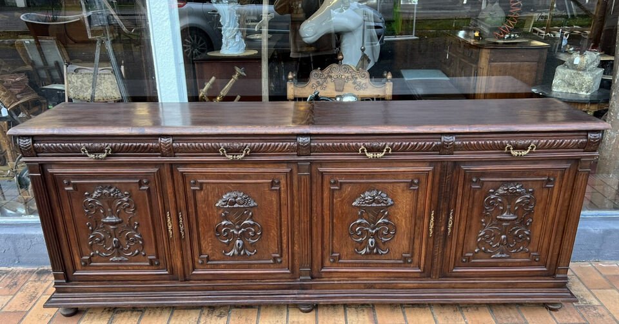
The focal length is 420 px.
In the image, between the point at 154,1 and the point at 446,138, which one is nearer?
the point at 446,138

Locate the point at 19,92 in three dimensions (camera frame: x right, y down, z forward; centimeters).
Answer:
(-186, -45, 272)

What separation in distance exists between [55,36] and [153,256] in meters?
1.77

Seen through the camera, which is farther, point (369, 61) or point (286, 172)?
point (369, 61)

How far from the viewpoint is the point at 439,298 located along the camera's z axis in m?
1.99

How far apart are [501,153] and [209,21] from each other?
215cm

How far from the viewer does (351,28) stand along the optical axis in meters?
3.13

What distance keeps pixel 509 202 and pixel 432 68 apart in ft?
5.83

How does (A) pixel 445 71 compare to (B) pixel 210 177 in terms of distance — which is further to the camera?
(A) pixel 445 71

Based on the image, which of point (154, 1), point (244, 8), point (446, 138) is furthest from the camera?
point (244, 8)

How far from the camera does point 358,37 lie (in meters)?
3.15

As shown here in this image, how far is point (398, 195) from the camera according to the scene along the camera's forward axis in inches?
72.2

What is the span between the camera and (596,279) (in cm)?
227

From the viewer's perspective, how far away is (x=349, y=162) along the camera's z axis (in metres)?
1.77

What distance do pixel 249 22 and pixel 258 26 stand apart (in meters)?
0.07

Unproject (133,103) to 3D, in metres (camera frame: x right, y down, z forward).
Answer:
(-0.90, -0.30, 2.16)

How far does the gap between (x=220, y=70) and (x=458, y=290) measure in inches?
80.8

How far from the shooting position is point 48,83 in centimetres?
274

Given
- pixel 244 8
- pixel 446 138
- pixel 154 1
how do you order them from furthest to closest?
pixel 244 8 → pixel 154 1 → pixel 446 138

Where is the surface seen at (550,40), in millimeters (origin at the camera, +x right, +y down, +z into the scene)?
(1787, -900, 3133)

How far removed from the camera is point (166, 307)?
2.09 meters

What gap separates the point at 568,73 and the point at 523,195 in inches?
52.9

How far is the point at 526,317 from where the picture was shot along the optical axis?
2.00m
